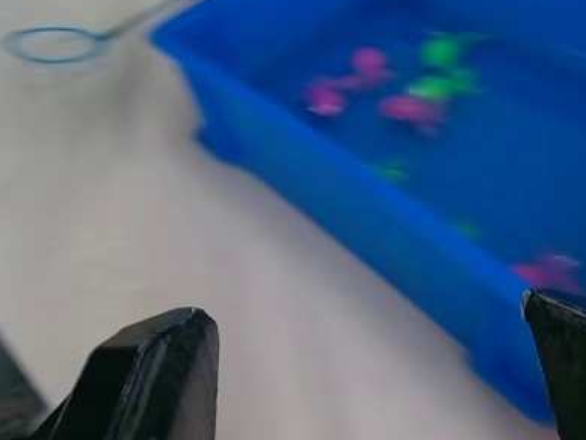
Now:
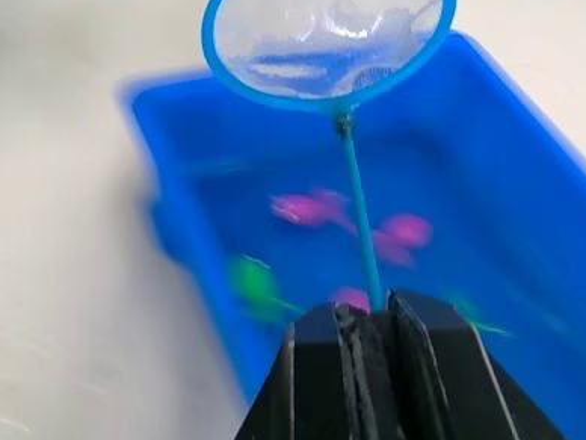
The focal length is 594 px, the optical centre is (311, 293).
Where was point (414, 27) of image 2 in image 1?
out of view
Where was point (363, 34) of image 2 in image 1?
out of view
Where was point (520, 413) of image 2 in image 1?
on the gripper
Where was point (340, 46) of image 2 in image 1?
out of view
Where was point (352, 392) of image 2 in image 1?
on the gripper
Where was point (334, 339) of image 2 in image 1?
on the gripper
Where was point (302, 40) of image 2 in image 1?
out of view
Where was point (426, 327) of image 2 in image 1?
on the gripper
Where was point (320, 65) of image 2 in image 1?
out of view
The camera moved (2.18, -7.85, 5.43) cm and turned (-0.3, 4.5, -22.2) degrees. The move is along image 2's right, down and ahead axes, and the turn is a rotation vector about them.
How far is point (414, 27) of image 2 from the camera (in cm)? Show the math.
Match in image 1: out of view, so can't triangulate
Depth by eye ≈ 17.9 cm
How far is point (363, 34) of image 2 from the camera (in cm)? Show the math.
Match in image 1: out of view, so can't triangulate
Depth by eye ≈ 18.3 cm
